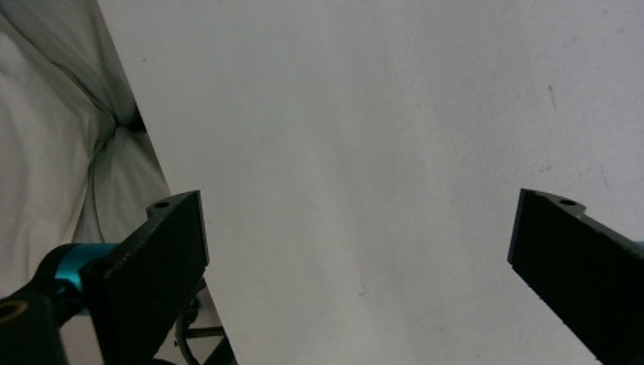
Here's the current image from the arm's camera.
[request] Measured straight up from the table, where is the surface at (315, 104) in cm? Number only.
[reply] 0.0
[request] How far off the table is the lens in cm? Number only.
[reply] 19.6
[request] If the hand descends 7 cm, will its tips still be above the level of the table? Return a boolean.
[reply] True.
